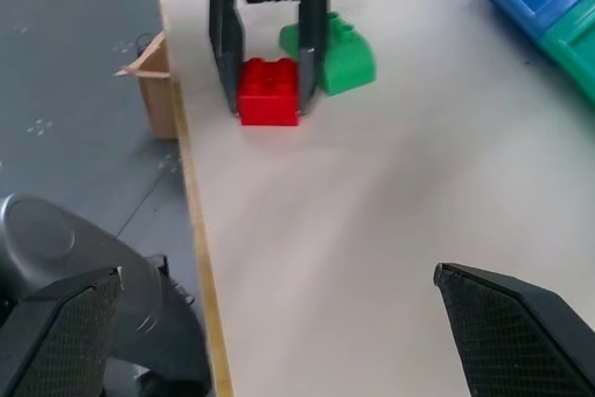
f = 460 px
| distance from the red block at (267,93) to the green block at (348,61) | 5.2 centimetres |
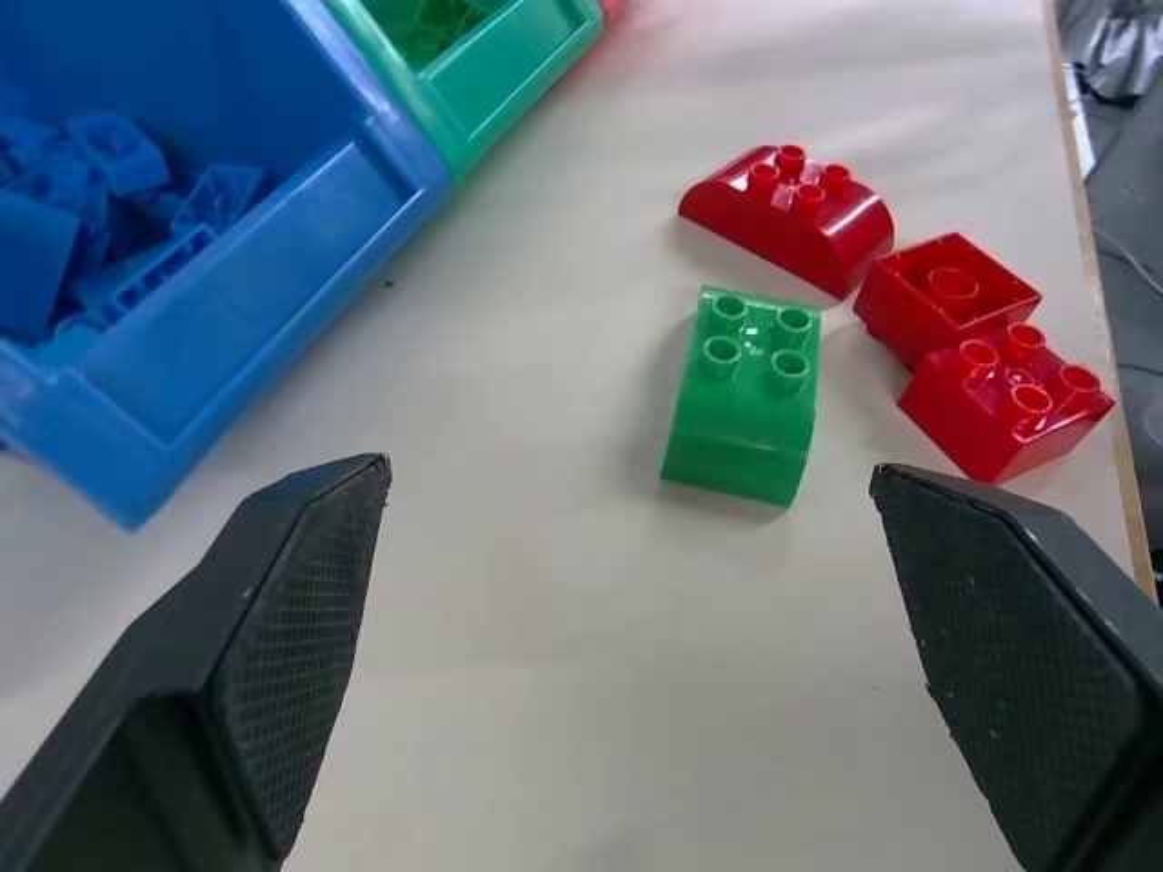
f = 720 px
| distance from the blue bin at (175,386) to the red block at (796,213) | 17.8 centimetres |
